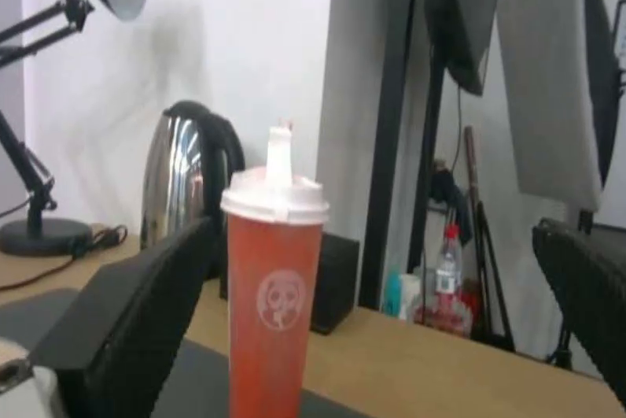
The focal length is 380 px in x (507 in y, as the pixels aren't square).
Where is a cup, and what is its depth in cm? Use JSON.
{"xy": [278, 210], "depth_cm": 27.4}
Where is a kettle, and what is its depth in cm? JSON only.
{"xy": [197, 151], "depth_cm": 65.8}
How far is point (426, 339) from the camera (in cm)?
62.3
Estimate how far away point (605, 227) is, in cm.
218.3
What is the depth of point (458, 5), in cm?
56.3
